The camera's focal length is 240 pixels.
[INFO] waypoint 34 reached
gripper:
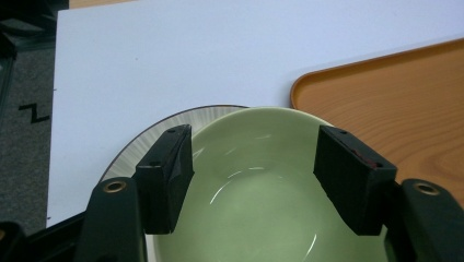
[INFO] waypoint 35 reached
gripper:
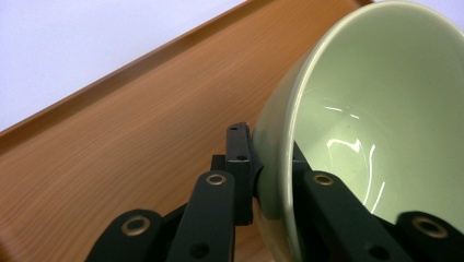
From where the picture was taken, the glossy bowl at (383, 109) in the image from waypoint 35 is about 0.163 m away.
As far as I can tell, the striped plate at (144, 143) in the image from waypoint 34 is 0.179 m from the camera.
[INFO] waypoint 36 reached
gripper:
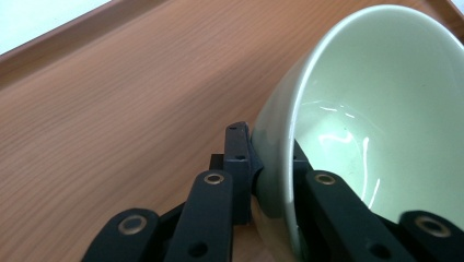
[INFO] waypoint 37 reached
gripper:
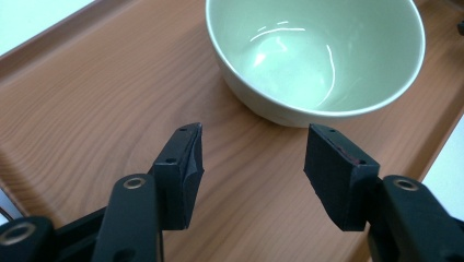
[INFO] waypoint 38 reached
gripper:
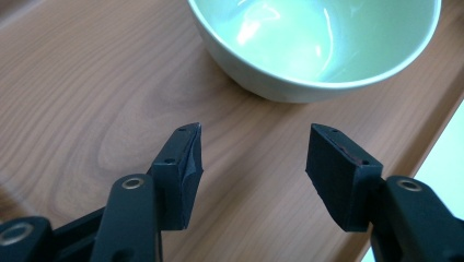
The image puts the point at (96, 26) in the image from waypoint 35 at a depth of 0.190 m.
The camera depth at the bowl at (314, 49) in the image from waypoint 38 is 0.166 m.
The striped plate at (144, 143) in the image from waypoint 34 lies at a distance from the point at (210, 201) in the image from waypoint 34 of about 0.067 m.
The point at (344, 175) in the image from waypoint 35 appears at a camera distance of 0.167 m.
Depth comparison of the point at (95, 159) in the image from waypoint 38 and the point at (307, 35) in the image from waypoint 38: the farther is the point at (307, 35) in the image from waypoint 38.
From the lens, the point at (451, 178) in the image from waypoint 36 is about 0.127 m away.
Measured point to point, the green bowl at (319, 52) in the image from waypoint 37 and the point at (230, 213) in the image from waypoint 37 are 0.142 m apart.
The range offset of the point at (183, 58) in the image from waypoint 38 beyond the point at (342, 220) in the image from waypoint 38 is 0.081 m.
